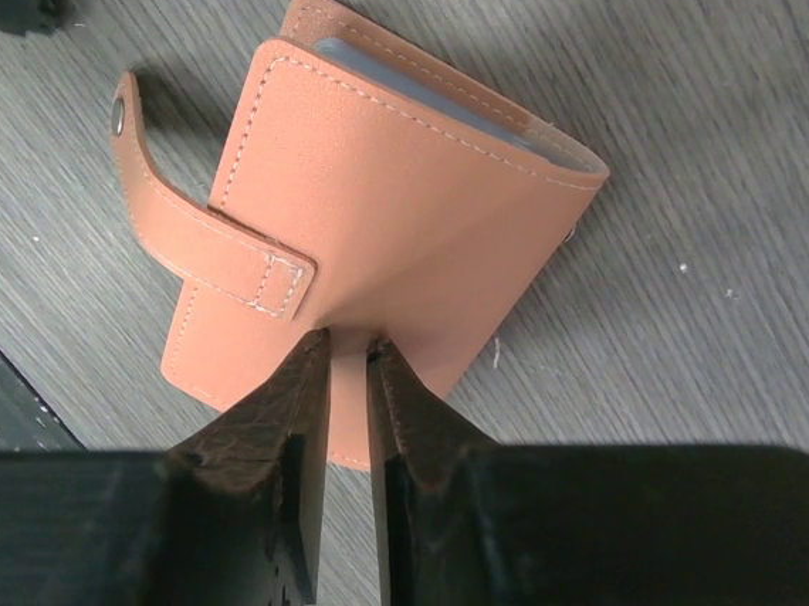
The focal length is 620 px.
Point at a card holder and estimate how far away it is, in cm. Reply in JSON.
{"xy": [385, 222], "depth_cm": 12.6}
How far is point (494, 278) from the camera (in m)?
0.132
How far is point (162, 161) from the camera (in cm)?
17.0
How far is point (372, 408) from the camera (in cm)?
11.6
